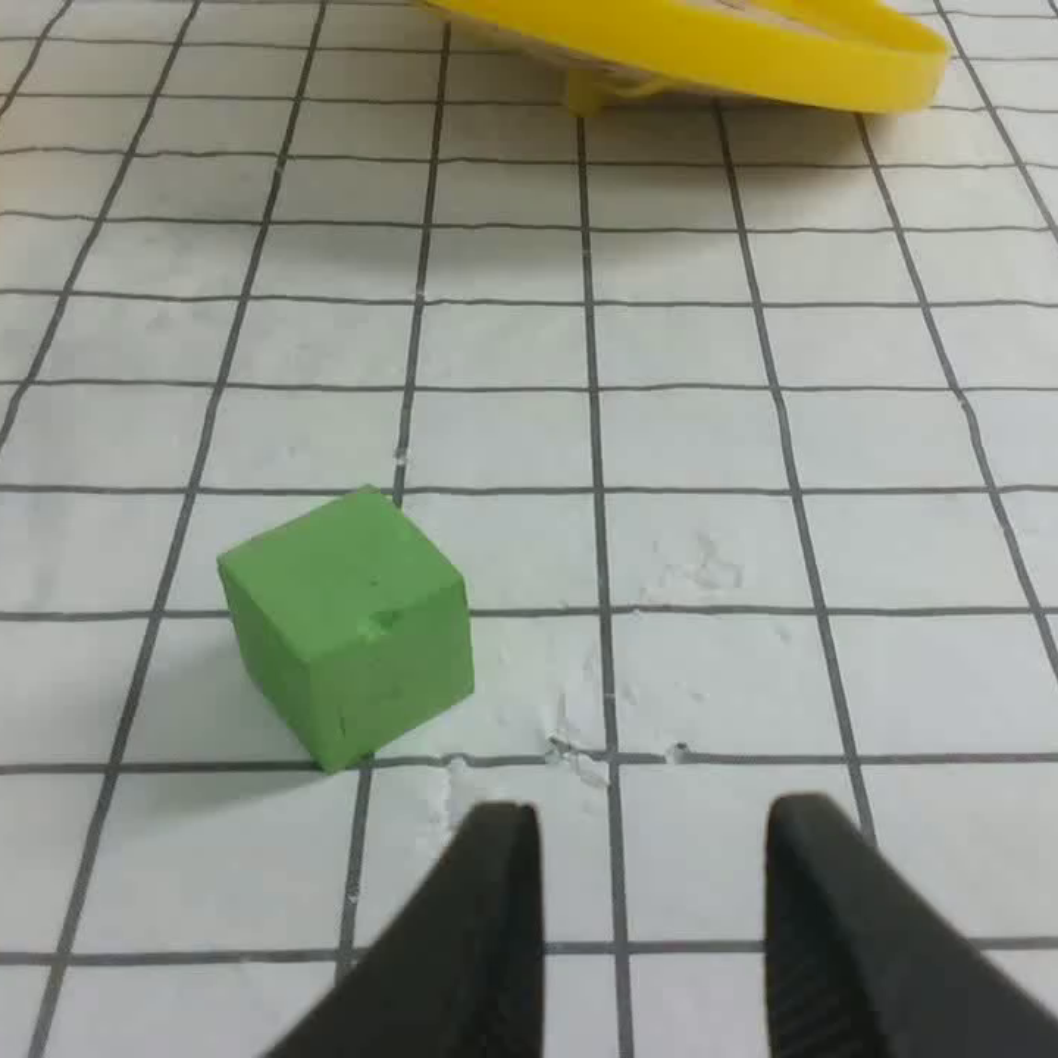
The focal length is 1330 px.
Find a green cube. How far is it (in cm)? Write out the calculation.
Position in the image: (350, 612)
Endpoints: (296, 519), (412, 726)
Size in the image = √((412 − 296)² + (726 − 519)²) = 237 px
Actual size ≈ 4.7 cm
Distance from the camera = focal length × actual size ÷ size in the image = 1330 × 4.7 ÷ 237 = 26.4 cm
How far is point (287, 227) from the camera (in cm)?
41.3
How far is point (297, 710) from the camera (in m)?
0.256
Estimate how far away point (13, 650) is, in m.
0.285
